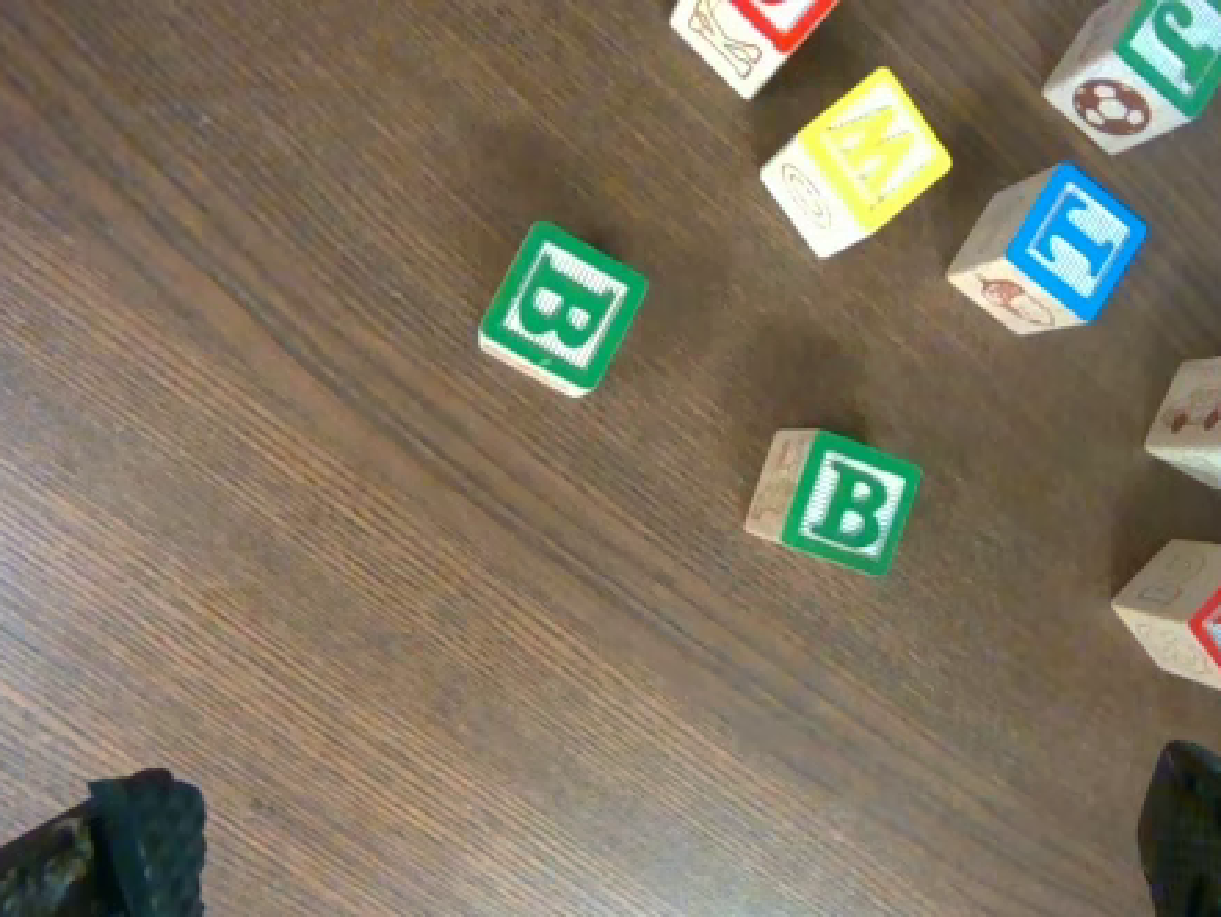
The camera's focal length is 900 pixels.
- If I tell a helper to swap the block near x=860, y=161 with the red-faced cube near x=1216, y=620, in which direction would they carry the red-faced cube near x=1216, y=620 across the image, right or left? Answer in JSON.
- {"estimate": "left"}
- Which edge of the photo, right or left, is the block near x=860, y=161 farther from? Answer in JSON.
- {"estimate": "left"}
- A curtain is lowered over the photo from its top edge. Which of the red-faced cube near x=1216, y=620 or the block near x=860, y=161 gets covered first? Answer in JSON.
- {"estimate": "the block"}
- Does a band rising from the image's bottom edge touch the block near x=860, y=161 before it touches the red-faced cube near x=1216, y=620? Answer in JSON.
- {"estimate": "no"}
